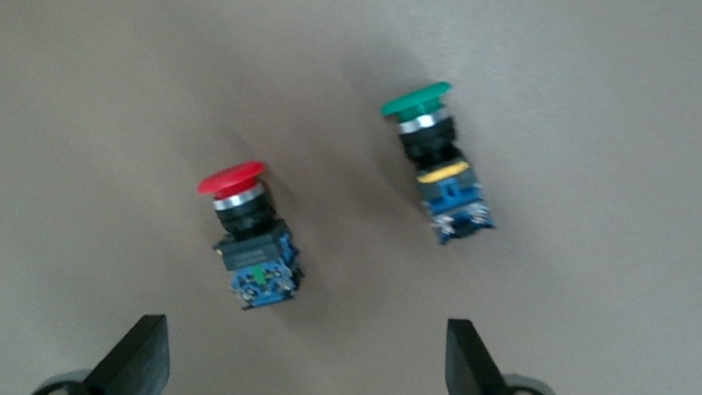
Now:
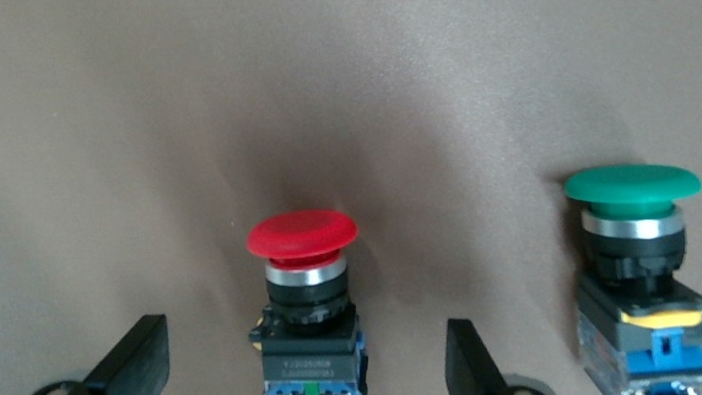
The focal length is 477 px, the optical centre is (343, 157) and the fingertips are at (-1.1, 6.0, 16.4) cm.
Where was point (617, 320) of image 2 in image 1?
[418, 182]
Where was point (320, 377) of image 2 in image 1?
[259, 261]
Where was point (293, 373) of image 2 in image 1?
[243, 263]
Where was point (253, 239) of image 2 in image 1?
[200, 187]
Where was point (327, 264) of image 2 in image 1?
[245, 190]
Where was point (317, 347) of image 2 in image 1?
[252, 243]
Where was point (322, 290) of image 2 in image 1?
[245, 207]
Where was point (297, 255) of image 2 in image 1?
[224, 188]
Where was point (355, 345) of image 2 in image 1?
[279, 238]
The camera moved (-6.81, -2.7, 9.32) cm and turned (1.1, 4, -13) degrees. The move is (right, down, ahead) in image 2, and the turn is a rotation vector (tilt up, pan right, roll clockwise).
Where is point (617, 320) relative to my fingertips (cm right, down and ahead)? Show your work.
Match in image 1: (418, 182)
Lens distortion: small
Corrected for the turn = (418, 182) rotated by (-1.1, -4, 13) degrees = (376, 203)
Parallax in x = 376 - 617 = -241 px
Pixels from centre = 376 - 343 = 33 px
Depth = (focal length · move right - pixels from centre · move ahead) / parallax = (477 · (-6.81) - 33 · 9.32) / (-241) = (-3248.37 - 307.56) / (-241) = -3555.93 / (-241) = 14.8 cm
Right of the camera = (x - centre x) · depth / focal length = (617 - 343) · 14.8 / 477 = 8.5 cm
Down from the camera = (y - centre y) · depth / focal length = (320 - 157) · 14.8 / 477 = 5.1 cm
Offset = (right, down, depth) - fingertips = (8.5, 5.1, 14.8) - (-1.1, 6.0, 16.4) = (9.6, -0.9, -1.6) cm
Between the fingers? no
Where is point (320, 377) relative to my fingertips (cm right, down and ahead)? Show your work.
Match in image 1: (259, 261)
Lens distortion: small
Corrected for the turn = (259, 261) rotated by (-1.1, -4, 13) degrees = (201, 247)
Parallax in y = 247 - 377 = -130 px
Pixels from centre = 247 - 157 = 90 px
Depth = (focal length · move down - pixels from centre · move ahead) / parallax = (477 · (-2.7) - 90 · 9.32) / (-130) = (-1287.9 - 838.8) / (-130) = -2126.7 / (-130) = 16.4 cm
Right of the camera = (x - centre x) · depth / focal length = (320 - 343) · 16.4 / 477 = -0.8 cm
Down from the camera = (y - centre y) · depth / focal length = (377 - 157) · 16.4 / 477 = 7.6 cm
Offset = (right, down, depth) - fingertips = (-0.8, 7.6, 16.4) - (-1.1, 6.0, 16.4) = (0.3, 1.6, 0.0) cm
Between the fingers? maybe
